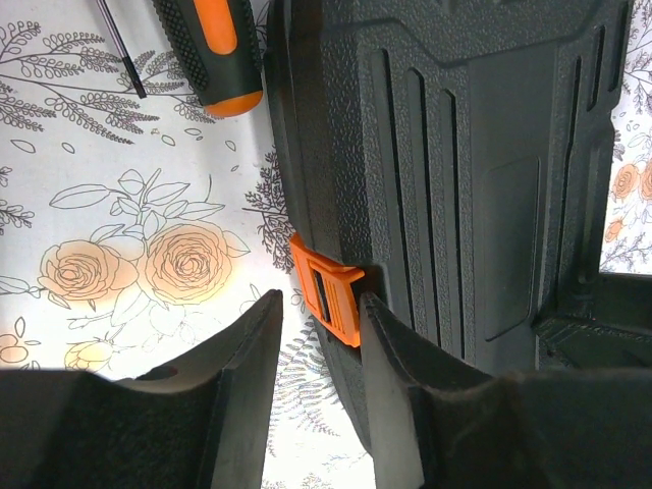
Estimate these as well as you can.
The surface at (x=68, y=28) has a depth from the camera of 13.2 cm.
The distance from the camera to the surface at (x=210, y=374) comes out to 7.5 cm.
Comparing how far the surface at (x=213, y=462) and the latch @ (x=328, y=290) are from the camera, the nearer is the surface at (x=213, y=462).
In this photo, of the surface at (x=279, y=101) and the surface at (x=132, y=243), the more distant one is the surface at (x=132, y=243).
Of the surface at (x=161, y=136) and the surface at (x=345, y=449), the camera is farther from the surface at (x=345, y=449).
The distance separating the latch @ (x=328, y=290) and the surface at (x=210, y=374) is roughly 8.5 cm.
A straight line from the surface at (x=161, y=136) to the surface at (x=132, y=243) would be 4.5 cm long.
